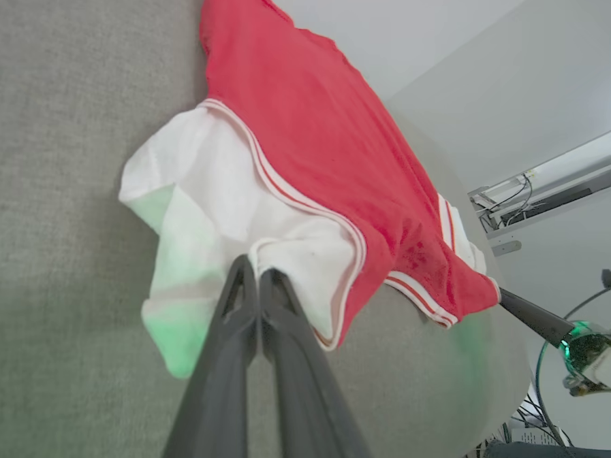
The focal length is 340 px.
What's the distance from my viewpoint to the point at (603, 160)? (in cm)
156.1 cm or so.

What's the depth to the point at (379, 359)? (in cm)
25.9 cm, roughly.

What is the depth value of the point at (115, 228)? (in cm)
Around 14.0 cm.

Depth of the point at (48, 239) from the viewer? (in cm)
About 12.0 cm.

Can you tell how much farther the camera is from the point at (563, 229) than from the point at (108, 295)? (in cm)
My estimate is 115.3 cm.

depth from camera for the point at (22, 141)
(in cm)
The depth is 12.2 cm.

Checking: how far is the point at (22, 141) from the point at (603, 160)? (in cm)
Looks like 202.4 cm.

